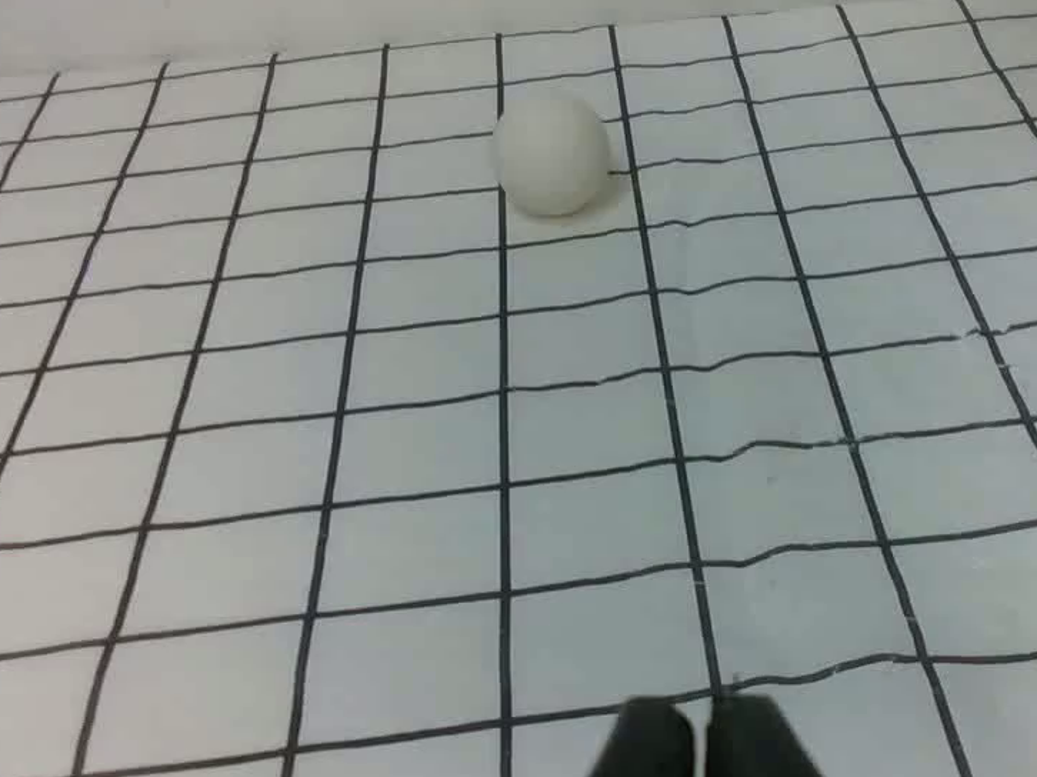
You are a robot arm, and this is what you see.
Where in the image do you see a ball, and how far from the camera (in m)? <553, 153>, 0.423 metres
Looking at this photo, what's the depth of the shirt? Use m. This photo doesn't show any shirt.
